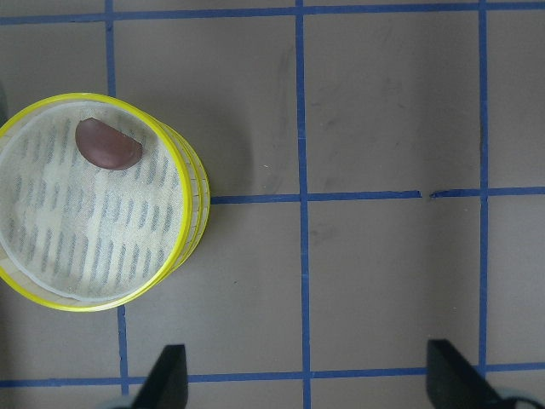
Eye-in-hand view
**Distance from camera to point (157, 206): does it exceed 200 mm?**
Yes.

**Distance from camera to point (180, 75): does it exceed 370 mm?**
Yes.

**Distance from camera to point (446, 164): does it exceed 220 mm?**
Yes.

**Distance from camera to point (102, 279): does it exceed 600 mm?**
No.

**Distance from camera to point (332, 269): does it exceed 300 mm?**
Yes.

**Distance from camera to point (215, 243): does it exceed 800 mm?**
No.

